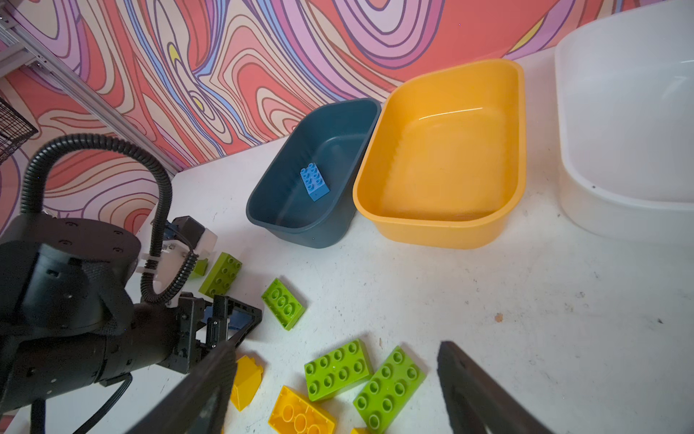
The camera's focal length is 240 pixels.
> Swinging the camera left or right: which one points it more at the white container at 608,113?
right
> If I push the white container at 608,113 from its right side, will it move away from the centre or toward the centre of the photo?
toward the centre
